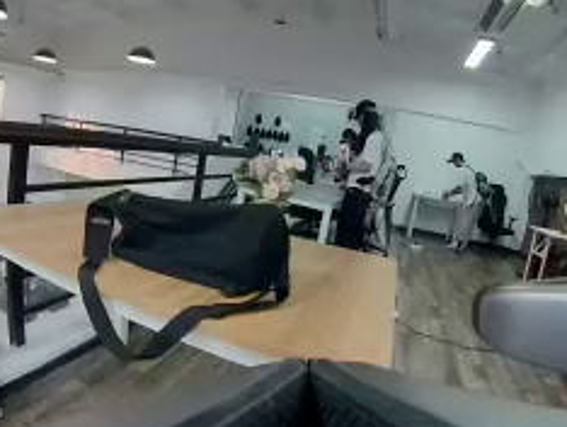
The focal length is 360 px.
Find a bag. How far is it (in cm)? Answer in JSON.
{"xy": [226, 248], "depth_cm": 75.6}
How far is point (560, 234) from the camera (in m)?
3.254
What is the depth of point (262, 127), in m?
6.628
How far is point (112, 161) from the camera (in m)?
7.103
